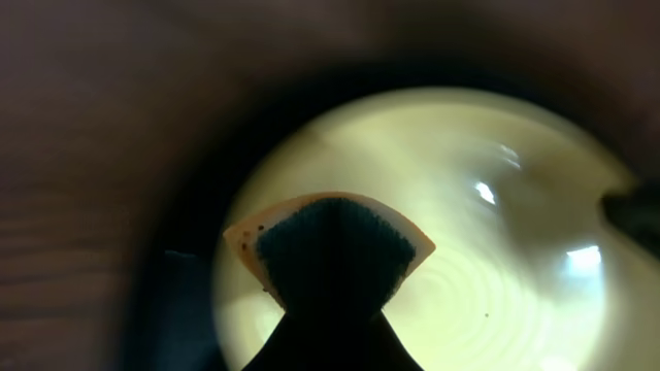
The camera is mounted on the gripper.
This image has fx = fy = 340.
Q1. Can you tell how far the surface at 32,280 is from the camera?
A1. 0.167 meters.

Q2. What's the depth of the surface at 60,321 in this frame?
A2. 0.166 meters from the camera.

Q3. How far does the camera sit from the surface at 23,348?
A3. That's 0.160 meters.

